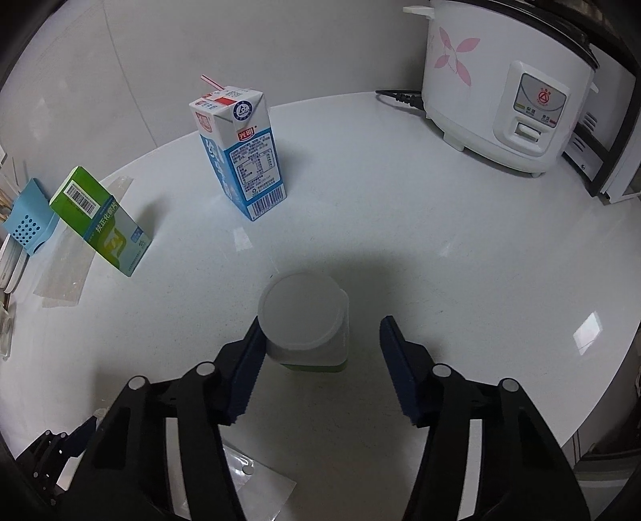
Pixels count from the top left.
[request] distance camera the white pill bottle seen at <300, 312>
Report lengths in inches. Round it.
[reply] 4
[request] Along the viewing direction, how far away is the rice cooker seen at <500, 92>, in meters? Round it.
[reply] 0.15
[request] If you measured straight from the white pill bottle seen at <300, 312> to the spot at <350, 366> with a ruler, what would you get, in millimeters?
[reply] 71
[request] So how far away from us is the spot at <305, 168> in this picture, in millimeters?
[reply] 250
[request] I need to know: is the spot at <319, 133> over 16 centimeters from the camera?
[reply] Yes.
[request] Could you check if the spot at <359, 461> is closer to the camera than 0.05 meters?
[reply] No.
